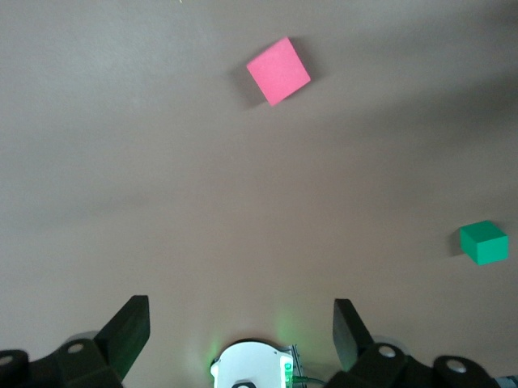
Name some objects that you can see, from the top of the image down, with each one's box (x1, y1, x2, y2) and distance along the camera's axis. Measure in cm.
1. pink cube: [247, 37, 310, 106]; 39.0 cm
2. green cube: [460, 221, 508, 265]; 51.4 cm

